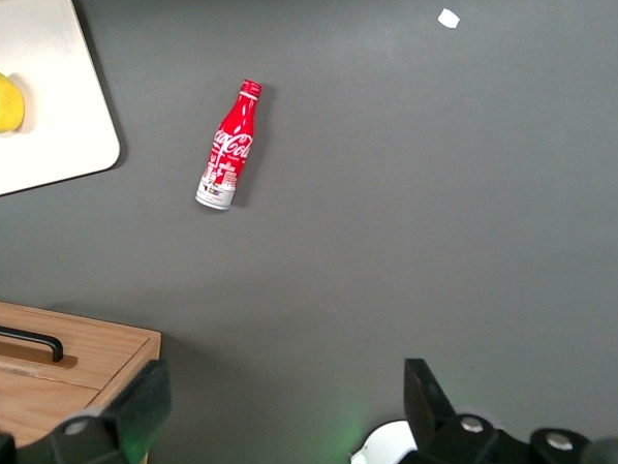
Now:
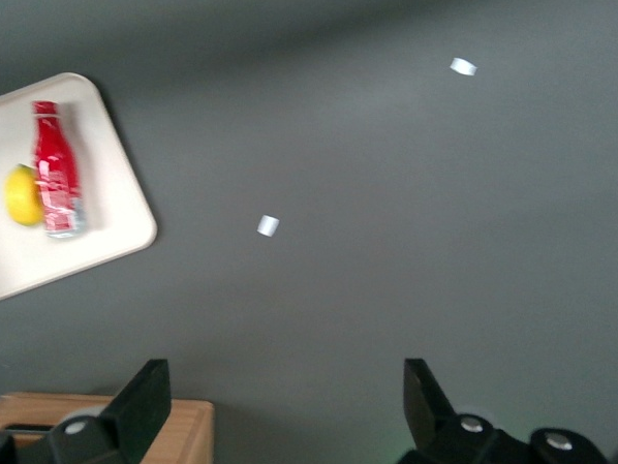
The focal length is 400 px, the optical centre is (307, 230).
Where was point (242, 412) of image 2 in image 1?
[189, 346]
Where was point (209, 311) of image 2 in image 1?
[165, 241]
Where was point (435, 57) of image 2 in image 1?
[418, 4]
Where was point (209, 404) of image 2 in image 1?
[157, 334]
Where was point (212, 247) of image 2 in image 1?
[174, 177]
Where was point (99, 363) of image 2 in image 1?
[56, 279]
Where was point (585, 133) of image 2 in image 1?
[571, 105]
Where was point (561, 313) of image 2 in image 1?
[522, 291]
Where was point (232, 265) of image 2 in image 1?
[192, 197]
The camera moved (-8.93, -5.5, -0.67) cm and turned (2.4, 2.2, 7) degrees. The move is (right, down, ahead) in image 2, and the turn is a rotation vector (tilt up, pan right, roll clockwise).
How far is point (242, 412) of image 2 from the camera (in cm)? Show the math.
In image 1: (189, 346)
Lens distortion: small
With the camera's turn undone = (189, 346) rotated by (-2.4, -2.2, -7) degrees = (187, 381)
Parallax in x = 187 - 242 = -55 px
Pixels from centre = 187 - 307 = -120 px
Depth = (focal length * move right - pixels from centre * move ahead) / parallax = (400 * (-8.93) - (-120) * (-0.67)) / (-55) = (-3572 - 80.4) / (-55) = -3652.4 / (-55) = 66.4 cm
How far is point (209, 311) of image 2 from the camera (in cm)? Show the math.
In image 1: (165, 241)
Lens distortion: small
With the camera's turn undone = (165, 241) rotated by (-2.4, -2.2, -7) degrees = (151, 277)
Parallax in x = 151 - 209 = -58 px
Pixels from centre = 151 - 307 = -156 px
Depth = (focal length * move right - pixels from centre * move ahead) / parallax = (400 * (-8.93) - (-156) * (-0.67)) / (-58) = (-3572 - 104.52) / (-58) = -3676.52 / (-58) = 63.4 cm
